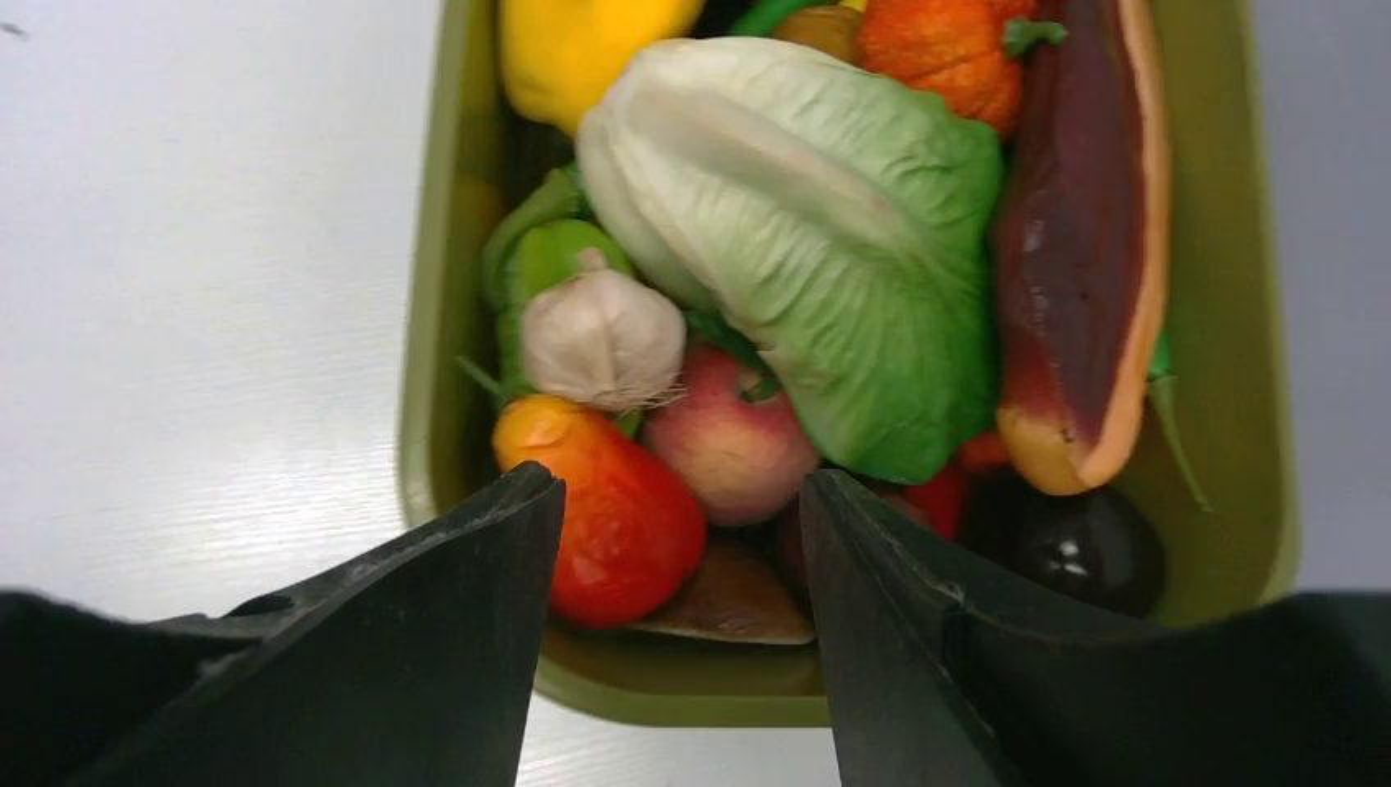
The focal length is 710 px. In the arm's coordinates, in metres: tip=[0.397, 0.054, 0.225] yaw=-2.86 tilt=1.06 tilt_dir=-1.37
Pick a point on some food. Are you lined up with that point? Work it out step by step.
Food: pixel (635, 523)
Going straight down, the gripper lands at: (651, 490)
Offset right in the picture ≈ -0.005 m
Offset up in the picture ≈ -0.010 m
Picture right, in the arm's axes = (cos(yaw), sin(yaw)) = (cos(-2.86), sin(-2.86)) = (-0.961, -0.278)
Picture up, in the arm's axes = (-sin(yaw), cos(yaw)) = (0.278, -0.961)
Move = offset right * picture right + offset up * picture up = -0.005 * (-0.961, -0.278) + (-0.010) * (0.278, -0.961) = (0.002, 0.011) m
Goal = tip + move = (0.397, 0.054) + (0.002, 0.011) = (0.399, 0.065) m
Length of the move = sqrt(0.002^2 + 0.011^2) = 0.011 m
Lined up (within 0.02 m)? 0.011 < 0.02, so yes
